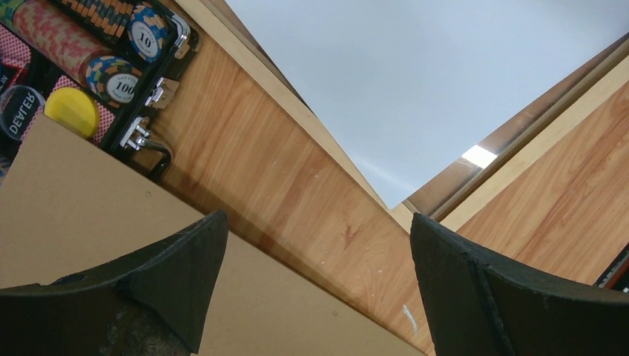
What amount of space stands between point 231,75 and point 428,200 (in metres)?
0.209

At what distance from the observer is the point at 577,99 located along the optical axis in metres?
0.245

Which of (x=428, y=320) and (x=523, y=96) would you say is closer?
(x=428, y=320)

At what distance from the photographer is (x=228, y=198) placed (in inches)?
12.06

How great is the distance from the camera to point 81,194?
27.2 cm

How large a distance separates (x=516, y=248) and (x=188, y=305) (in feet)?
0.923

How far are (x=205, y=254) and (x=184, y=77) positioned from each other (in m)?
0.229

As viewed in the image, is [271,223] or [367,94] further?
[271,223]

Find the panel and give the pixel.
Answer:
(74, 222)

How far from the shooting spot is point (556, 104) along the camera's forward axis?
0.254 meters

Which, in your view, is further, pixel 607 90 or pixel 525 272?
pixel 607 90

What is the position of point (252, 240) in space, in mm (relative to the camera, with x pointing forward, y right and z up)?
(310, -65, -58)

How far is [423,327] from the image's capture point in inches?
11.91

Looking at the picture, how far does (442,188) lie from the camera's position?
277 mm

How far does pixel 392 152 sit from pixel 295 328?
185 mm

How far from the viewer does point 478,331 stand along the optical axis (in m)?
0.085

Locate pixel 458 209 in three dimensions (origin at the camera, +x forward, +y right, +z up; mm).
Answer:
(263, 113, -24)

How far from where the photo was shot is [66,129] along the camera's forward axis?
26.1 centimetres
